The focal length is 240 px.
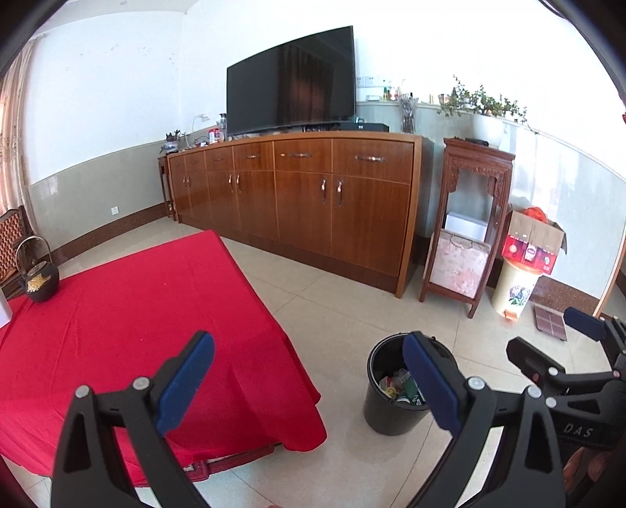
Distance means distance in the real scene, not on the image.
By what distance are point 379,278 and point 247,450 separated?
0.979 m

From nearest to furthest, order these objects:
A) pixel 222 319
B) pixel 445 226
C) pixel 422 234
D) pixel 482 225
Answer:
pixel 222 319 → pixel 482 225 → pixel 445 226 → pixel 422 234

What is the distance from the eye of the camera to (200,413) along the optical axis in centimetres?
31.8

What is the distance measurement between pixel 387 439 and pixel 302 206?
45.08 inches

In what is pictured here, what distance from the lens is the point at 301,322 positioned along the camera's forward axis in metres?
1.018

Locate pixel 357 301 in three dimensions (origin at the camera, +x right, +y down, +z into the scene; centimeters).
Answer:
(24.7, 17.0, 113.2)

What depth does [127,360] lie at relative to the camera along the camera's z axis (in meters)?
0.271

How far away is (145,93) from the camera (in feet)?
5.833

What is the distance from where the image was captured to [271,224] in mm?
1481

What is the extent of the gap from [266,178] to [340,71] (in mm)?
808

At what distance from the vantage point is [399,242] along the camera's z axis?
3.377 ft

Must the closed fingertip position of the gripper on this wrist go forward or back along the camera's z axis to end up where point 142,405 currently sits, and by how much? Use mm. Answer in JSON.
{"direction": "back", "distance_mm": 76}

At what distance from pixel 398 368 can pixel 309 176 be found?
969 mm

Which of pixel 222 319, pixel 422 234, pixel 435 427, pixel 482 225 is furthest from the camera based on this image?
pixel 422 234

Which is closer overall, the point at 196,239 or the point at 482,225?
the point at 196,239

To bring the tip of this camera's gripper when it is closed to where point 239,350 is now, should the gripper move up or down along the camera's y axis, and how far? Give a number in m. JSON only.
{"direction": "down", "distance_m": 0.085}

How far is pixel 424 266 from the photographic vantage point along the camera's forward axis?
1.398m

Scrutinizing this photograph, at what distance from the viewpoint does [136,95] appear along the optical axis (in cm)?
170.5

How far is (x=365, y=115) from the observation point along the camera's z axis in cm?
121.9

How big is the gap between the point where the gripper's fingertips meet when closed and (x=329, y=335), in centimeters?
85.6

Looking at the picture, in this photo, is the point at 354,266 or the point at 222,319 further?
the point at 354,266

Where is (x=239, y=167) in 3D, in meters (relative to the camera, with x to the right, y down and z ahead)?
(-0.440, -0.650, 1.443)

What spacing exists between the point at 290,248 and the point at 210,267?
0.971 m

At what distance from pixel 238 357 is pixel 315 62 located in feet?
5.234

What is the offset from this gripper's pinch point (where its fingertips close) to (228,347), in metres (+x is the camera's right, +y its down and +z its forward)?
(-0.110, 0.080, 0.184)

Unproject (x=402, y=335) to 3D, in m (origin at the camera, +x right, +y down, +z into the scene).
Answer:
(0.263, 0.189, 0.597)

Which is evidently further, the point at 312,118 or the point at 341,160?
the point at 312,118
